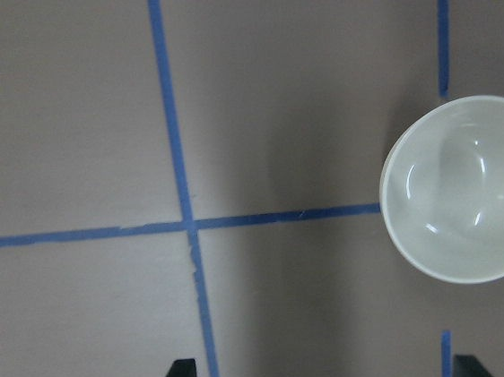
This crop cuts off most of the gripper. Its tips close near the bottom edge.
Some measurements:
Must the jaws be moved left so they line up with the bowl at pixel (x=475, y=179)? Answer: nope
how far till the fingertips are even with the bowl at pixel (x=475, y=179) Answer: Roughly 23.1 centimetres.
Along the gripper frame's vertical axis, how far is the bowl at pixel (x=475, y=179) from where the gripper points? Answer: 6.6 centimetres up.
